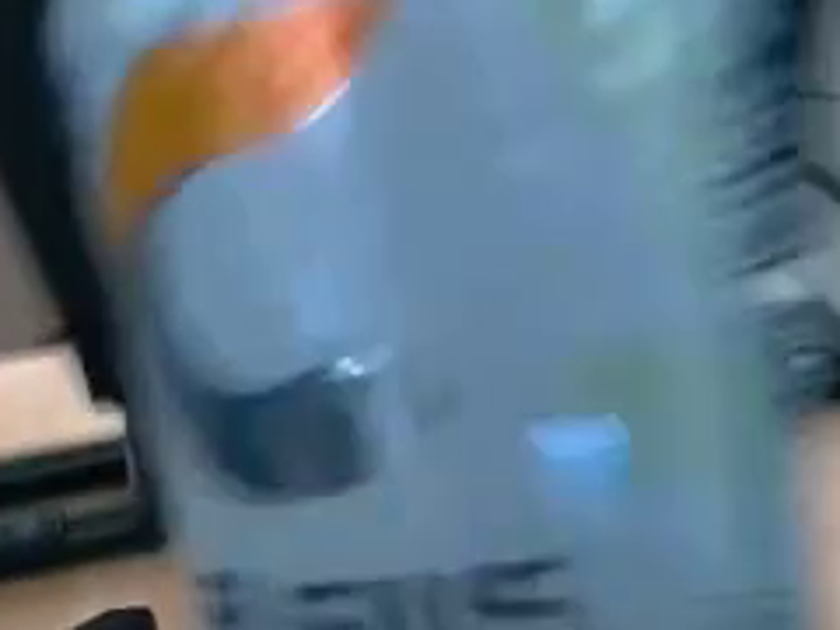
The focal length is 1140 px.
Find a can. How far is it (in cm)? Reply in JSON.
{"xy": [446, 411], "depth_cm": 8.0}
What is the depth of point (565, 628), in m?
0.09
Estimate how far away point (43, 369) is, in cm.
67.5
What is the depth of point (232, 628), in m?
0.09
